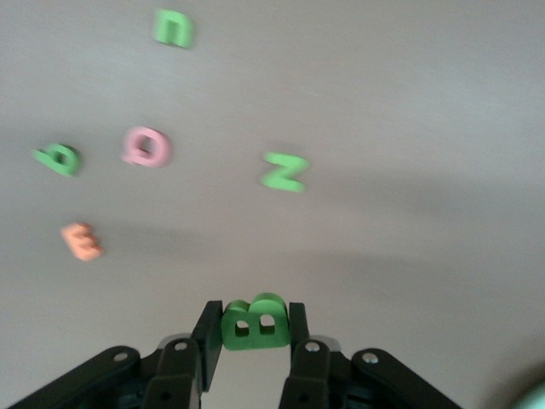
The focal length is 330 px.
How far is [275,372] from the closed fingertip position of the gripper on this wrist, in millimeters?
206

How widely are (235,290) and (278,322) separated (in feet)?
0.560

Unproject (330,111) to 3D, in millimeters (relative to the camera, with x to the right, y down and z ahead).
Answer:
(46, -81, 275)

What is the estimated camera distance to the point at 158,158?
0.280 meters

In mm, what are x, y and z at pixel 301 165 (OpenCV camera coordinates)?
(22, -36, 279)

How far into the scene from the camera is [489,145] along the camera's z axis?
27.9cm

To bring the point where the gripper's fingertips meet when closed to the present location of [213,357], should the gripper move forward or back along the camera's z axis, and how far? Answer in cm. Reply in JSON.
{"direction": "back", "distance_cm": 2.5}

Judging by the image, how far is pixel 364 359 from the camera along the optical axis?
0.108 metres

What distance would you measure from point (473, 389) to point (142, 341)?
1.130 feet

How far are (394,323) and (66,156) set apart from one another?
0.339m

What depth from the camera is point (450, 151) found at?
281 mm

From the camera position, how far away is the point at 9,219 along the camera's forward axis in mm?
306

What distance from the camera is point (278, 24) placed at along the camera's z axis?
260mm

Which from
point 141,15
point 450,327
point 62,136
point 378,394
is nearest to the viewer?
point 378,394

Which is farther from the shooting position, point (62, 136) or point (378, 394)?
point (62, 136)

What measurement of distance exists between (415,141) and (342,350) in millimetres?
213

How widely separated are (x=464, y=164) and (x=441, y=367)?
0.675 feet

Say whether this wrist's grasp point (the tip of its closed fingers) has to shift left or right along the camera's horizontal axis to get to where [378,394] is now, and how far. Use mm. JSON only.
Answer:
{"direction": "right", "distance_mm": 41}

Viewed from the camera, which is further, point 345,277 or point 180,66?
point 345,277

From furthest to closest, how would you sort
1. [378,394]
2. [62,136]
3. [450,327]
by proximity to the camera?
[450,327], [62,136], [378,394]

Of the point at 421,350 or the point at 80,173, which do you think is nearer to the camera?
the point at 80,173

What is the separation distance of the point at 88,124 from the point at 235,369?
0.895ft

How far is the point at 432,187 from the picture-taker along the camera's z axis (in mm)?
289

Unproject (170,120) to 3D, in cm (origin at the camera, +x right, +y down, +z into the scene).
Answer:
(-8.9, -7.5, 28.0)

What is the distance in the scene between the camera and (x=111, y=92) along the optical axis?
0.276 meters

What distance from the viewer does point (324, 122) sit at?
0.911 ft

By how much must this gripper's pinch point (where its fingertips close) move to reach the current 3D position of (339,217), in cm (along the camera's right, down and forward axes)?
(6.8, -5.4, 13.3)
